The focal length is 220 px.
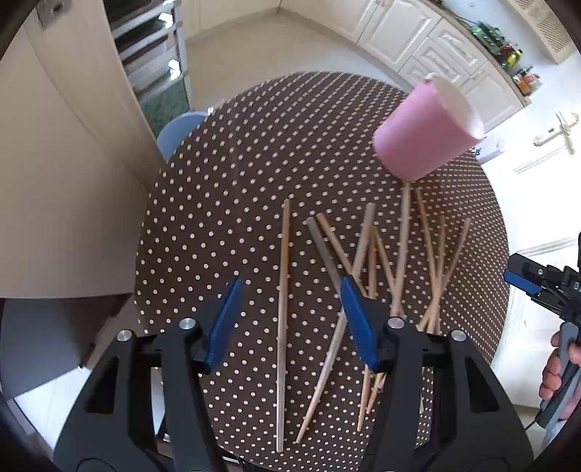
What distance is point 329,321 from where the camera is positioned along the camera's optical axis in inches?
7.06

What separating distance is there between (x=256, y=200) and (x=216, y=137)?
7.6 cm

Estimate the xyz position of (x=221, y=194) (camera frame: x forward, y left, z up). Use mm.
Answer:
(184, 61, 24)

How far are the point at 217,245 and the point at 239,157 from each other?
8.2 centimetres

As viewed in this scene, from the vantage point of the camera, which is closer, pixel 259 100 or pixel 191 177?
pixel 191 177

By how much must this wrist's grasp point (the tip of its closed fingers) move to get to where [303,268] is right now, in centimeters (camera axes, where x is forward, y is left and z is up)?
(5.5, -1.0, -0.3)

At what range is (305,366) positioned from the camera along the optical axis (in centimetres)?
16.6

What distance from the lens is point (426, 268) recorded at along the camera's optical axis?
0.213 meters

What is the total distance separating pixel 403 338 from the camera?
64 millimetres

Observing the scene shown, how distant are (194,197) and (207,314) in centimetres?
12.3

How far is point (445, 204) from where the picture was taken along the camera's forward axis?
0.244 metres

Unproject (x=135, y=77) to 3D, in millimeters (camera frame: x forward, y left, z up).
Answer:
(450, 485, 451)

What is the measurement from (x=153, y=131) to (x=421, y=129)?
0.902 m

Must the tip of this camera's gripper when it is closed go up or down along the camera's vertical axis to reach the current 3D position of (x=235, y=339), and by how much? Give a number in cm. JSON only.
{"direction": "down", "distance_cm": 6.0}

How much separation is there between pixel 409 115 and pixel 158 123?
875 millimetres

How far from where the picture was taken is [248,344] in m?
0.161

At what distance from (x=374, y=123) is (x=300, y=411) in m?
0.328

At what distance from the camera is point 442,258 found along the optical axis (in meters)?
0.218

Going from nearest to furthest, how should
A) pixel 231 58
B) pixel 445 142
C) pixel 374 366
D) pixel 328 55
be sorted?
1. pixel 374 366
2. pixel 445 142
3. pixel 231 58
4. pixel 328 55

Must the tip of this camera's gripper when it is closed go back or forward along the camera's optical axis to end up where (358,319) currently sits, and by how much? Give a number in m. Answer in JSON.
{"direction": "back", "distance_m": 0.045}

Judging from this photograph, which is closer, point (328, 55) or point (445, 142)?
point (445, 142)

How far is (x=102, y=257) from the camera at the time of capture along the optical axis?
0.806 ft

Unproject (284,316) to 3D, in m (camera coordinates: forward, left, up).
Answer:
(0.170, 0.007, -0.076)

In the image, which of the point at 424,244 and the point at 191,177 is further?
the point at 424,244

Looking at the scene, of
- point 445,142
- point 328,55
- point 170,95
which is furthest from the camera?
point 328,55

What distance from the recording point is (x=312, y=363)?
16.7 cm

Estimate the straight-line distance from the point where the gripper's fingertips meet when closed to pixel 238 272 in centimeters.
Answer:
6.1
